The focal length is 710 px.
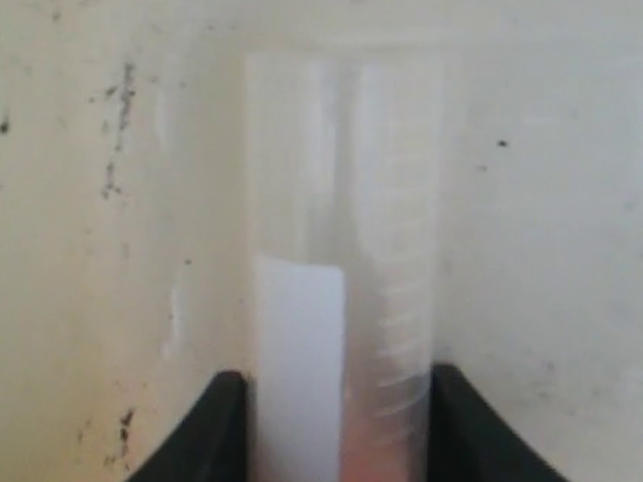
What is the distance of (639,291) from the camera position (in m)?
0.106

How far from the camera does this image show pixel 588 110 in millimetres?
101

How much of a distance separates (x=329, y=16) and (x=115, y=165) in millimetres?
41

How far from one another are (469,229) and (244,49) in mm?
44

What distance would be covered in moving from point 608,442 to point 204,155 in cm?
7.8

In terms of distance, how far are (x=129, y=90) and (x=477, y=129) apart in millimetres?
54

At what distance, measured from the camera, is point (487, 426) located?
3.55 inches

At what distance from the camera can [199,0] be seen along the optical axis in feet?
0.357

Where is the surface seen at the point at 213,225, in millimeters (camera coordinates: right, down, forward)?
(-18, -3, 116)

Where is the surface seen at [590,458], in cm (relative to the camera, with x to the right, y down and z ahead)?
(4.3, 3.5, 11.5)

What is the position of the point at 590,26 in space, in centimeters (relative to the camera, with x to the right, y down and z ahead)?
(3.7, -2.9, 9.8)

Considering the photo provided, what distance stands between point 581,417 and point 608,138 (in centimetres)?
4.4

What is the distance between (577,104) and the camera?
0.331ft

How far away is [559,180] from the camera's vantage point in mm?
104

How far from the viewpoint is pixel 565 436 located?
115 mm

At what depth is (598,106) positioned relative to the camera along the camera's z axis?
0.329 ft

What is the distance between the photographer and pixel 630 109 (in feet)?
0.327
